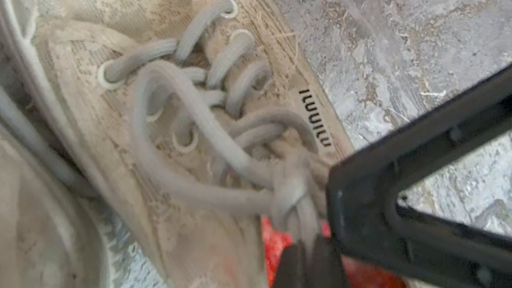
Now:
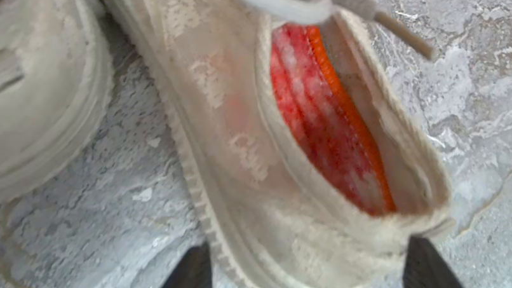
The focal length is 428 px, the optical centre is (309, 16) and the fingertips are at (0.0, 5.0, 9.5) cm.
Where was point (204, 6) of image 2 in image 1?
[196, 209]
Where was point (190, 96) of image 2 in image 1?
out of view
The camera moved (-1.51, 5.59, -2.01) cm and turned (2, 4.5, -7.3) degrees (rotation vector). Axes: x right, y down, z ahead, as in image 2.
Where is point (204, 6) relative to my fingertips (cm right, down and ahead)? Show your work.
Match in image 1: (196, 209)
Lens distortion: small
Corrected for the turn = (196, 209) rotated by (-2, -4.5, 7.3) degrees = (131, 214)
Shift in y = 214 − 6 = 208 px
Pixels from centre = 214 − 16 = 198 px
Depth = (focal length × move down − pixels from centre × move ahead) ÷ shift = (428 × 5.59 − 198 × (-2.01)) ÷ 208 = (2392.52 − (-397.98)) ÷ 208 = 2790.5 ÷ 208 = 13.4 cm
Right of the camera = (x − centre x) × depth ÷ focal length = (204 − 309) × 13.4 ÷ 428 = -3.3 cm
Down from the camera = (y − centre y) × depth ÷ focal length = (6 − 16) × 13.4 ÷ 428 = -0.3 cm
Offset = (right, down, depth) − fingertips = (-3.3, -0.3, 13.4) − (0.0, 5.0, 9.5) = (-3.3, -5.3, 3.9) cm
Between the fingers? no
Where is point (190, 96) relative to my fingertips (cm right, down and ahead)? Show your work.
Match in image 1: out of view, so can't triangulate
Depth by eye ≈ 13.9 cm
Right of the camera ≈ -3.9 cm
Down from the camera ≈ 2.4 cm
Offset = (right, down, depth) − fingertips = (-3.9, 2.4, 13.9) − (0.0, 5.0, 9.5) = (-3.9, -2.6, 4.4) cm
Between the fingers? no
